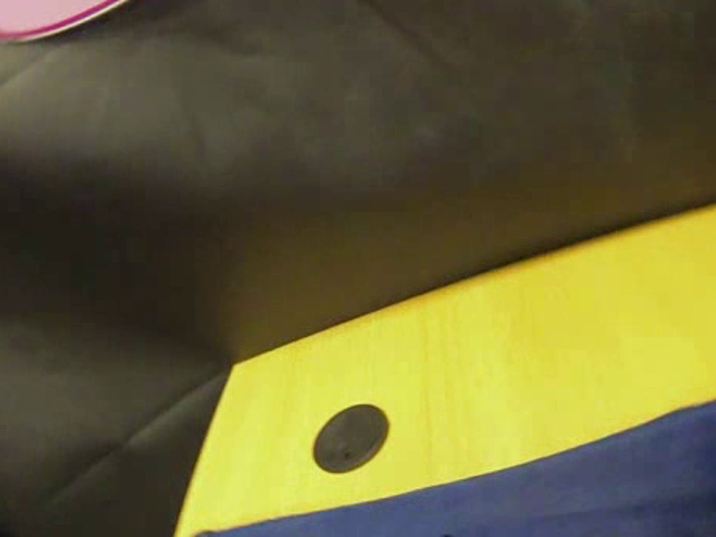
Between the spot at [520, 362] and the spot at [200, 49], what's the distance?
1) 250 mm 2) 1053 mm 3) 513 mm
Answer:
1)
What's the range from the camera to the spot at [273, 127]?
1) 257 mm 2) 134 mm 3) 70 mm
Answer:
1)
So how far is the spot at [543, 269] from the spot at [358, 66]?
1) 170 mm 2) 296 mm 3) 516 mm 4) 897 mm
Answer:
1)
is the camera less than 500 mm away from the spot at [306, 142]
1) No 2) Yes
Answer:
2)
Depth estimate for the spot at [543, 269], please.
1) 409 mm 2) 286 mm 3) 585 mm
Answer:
2)
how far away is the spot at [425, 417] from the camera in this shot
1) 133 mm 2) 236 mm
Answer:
2)
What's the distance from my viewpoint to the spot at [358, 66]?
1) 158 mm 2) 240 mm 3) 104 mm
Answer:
2)
